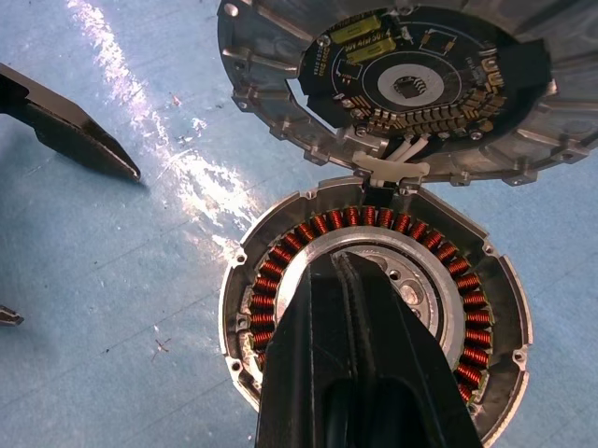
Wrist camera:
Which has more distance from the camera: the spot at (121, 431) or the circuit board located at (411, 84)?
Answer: The spot at (121, 431).
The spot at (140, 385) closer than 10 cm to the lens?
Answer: No.
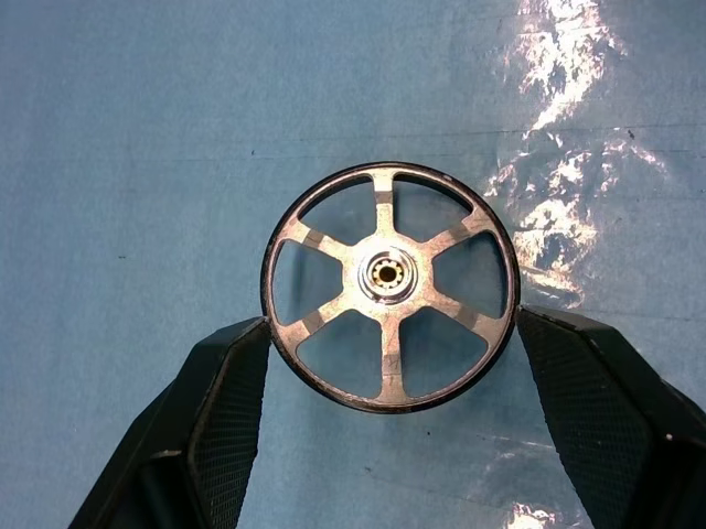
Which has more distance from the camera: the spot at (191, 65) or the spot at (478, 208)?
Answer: The spot at (191, 65).
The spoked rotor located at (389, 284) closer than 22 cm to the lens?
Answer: Yes.
